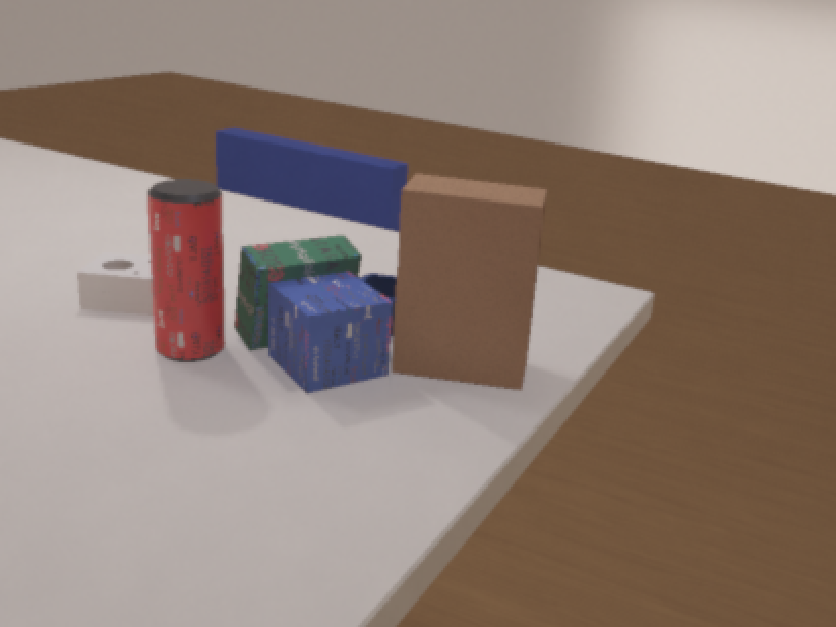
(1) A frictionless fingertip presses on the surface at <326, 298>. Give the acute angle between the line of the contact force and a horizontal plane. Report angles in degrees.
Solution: 90
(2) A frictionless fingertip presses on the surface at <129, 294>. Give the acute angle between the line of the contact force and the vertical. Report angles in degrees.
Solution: 90
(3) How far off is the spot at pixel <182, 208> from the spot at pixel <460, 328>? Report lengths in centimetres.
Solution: 22.2
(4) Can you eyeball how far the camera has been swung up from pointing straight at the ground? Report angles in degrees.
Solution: 67
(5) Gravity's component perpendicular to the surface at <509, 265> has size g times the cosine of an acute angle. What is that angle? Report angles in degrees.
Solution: 90
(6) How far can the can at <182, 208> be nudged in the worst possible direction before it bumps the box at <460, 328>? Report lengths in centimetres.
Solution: 13.5
